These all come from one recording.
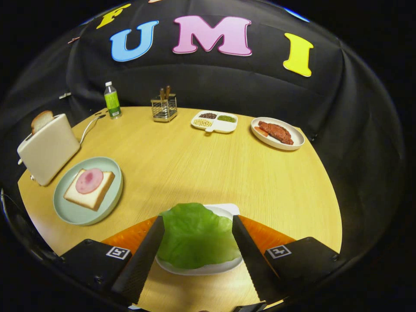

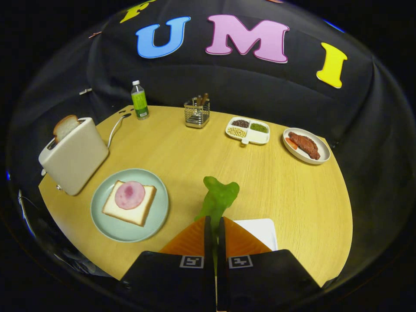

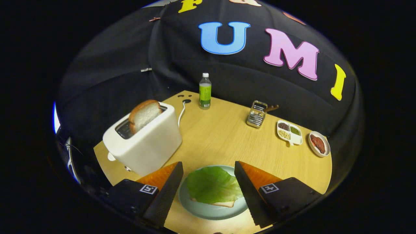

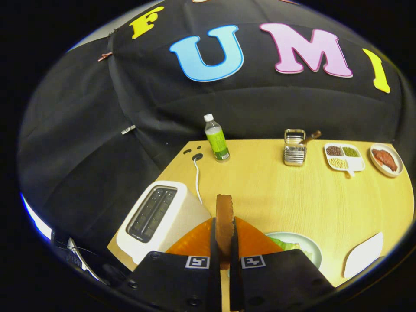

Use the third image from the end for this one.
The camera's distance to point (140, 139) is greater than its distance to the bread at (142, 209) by 0.233 m.
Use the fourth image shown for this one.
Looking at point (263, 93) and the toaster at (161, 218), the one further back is point (263, 93).
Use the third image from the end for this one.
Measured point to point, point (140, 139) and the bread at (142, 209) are 0.324 m apart.
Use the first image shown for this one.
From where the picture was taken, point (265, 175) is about 0.314 m away.
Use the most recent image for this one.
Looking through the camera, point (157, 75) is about 0.621 m away.
